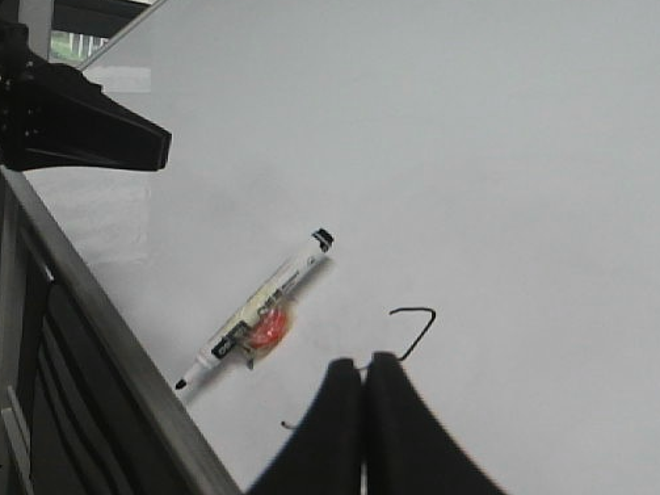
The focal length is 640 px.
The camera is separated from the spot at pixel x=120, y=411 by 54.9 cm.
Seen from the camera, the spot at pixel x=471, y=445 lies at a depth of 31.9 cm.
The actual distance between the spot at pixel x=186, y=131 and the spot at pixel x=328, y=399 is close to 58.1 cm.
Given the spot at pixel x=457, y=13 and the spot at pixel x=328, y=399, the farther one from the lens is the spot at pixel x=457, y=13.
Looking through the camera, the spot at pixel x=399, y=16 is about 58.2 cm away.
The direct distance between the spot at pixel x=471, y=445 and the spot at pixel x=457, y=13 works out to 37.2 cm.
